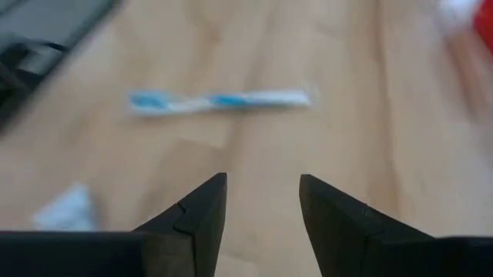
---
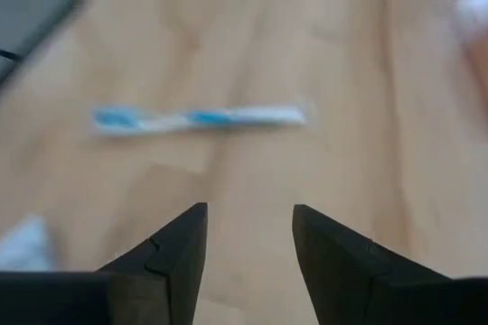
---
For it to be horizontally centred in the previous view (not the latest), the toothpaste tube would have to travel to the right.
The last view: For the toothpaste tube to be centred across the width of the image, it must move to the right.
